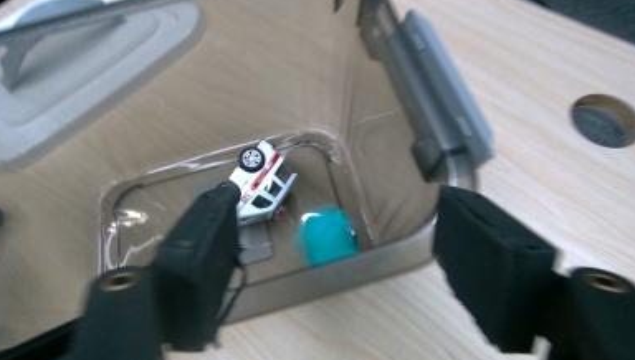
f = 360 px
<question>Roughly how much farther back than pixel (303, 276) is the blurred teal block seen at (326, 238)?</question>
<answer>roughly 0.129 m</answer>
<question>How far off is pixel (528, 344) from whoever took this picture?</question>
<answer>roughly 0.073 m</answer>
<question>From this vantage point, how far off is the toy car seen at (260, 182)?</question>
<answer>roughly 0.229 m</answer>
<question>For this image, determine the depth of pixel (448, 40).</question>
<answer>roughly 0.327 m</answer>
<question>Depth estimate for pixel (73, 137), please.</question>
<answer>roughly 0.304 m</answer>
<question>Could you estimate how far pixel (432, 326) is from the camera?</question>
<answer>roughly 0.226 m</answer>
